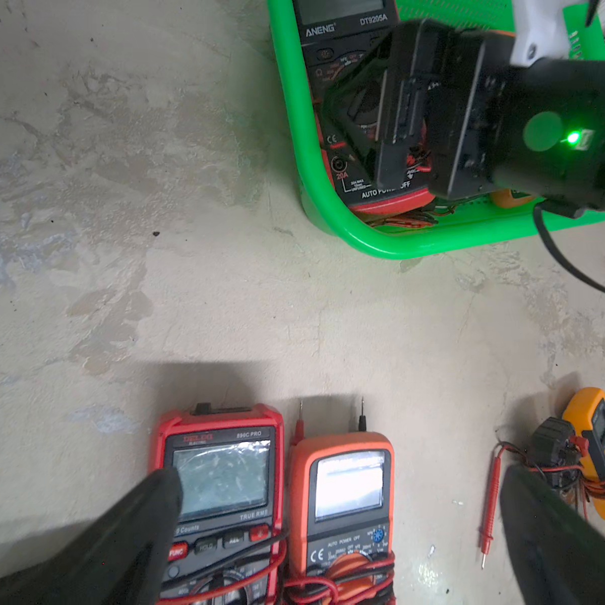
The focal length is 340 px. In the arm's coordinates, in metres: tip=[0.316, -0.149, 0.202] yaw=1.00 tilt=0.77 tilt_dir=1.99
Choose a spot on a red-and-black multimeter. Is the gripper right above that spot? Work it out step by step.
Red-and-black multimeter: at (345, 32)
Spot straight below the gripper: (229, 399)
Error right in the picture ≈ 0.049 m
Error up in the picture ≈ 0.233 m
Picture right, in the arm's axes = (cos(yaw), sin(yaw)) = (cos(1.00), sin(1.00)) = (0.540, 0.841)
Picture up, in the arm's axes = (-sin(yaw), cos(yaw)) = (-0.841, 0.540)
Move = error right * picture right + error up * picture up = 0.049 * (0.540, 0.841) + 0.233 * (-0.841, 0.540) = (-0.169, 0.167) m
New position = tip + move = (0.316, -0.149) + (-0.169, 0.167) = (0.147, 0.018) m
Distance to move = sqrt((-0.169)^2 + 0.167^2) = 0.238 m
Lined up (within 0.02 m)? 0.238 >= 0.02, so no
